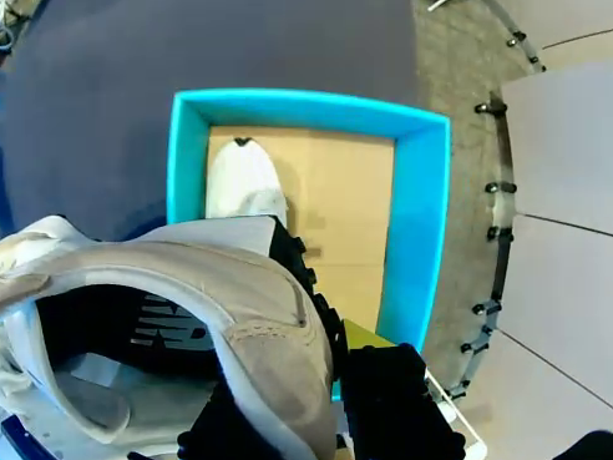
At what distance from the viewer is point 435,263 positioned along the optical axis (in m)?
0.286

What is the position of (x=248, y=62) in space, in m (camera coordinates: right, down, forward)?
(-0.093, -0.254, 0.337)

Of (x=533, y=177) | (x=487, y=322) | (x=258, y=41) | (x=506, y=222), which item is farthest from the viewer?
(x=487, y=322)

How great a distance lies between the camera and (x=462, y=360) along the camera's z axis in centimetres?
157.7

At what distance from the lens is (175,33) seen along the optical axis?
30.4 centimetres

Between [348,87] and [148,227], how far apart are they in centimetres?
38.2

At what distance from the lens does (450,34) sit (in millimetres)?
1090

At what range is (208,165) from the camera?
35.6 centimetres

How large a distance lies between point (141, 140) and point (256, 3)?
0.295 meters

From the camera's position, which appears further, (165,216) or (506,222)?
(506,222)

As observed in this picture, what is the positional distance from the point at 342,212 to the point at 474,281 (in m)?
1.500

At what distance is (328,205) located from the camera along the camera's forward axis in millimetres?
391

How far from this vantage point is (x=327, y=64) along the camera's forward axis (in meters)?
0.353

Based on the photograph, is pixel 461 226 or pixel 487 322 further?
pixel 487 322

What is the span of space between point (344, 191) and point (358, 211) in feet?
0.125

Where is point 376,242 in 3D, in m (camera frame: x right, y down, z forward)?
(0.113, 0.020, 0.414)

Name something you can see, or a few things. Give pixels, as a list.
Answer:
- shoe (262, 335)

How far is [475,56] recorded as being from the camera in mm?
1138
